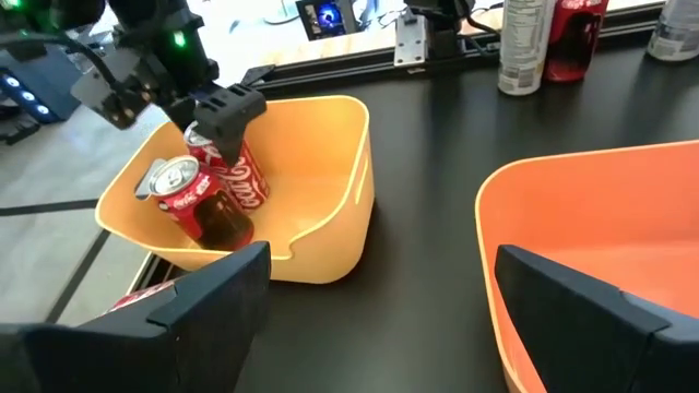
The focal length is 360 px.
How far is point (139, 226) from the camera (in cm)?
39.7
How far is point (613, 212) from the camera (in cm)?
30.8
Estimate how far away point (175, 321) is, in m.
0.060
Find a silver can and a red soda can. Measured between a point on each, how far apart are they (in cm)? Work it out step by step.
Silver can: pixel (520, 25), depth ≈ 43.0 cm
Red soda can: pixel (188, 190), depth ≈ 34.8 cm
Offset across the image ≈ 42.1 cm
Depth offset = 43.0 − 34.8 = 8.2 cm
Distance = √(offset across the image² + depth offset²) = √(42.1² + 8.2²) = 42.9 cm
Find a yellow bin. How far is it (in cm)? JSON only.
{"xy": [307, 138], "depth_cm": 43.9}
